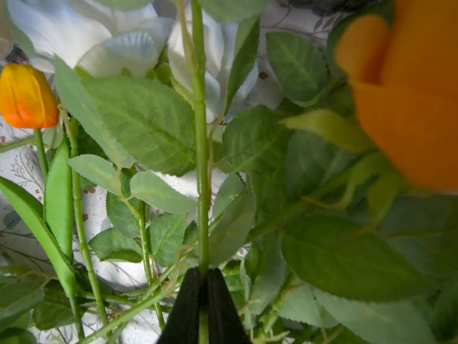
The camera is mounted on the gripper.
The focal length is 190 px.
Q: To measure how far the orange bud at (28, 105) is from the gripper, holding the tape's zero end at the gripper, which way would the tape run as seen from the camera, right or left?
Options: left | right
A: left
Q: Would a small rightward step of the gripper, as seen by the wrist camera, shrink its side-to-side gap to the orange bud?
Options: no | yes
A: no
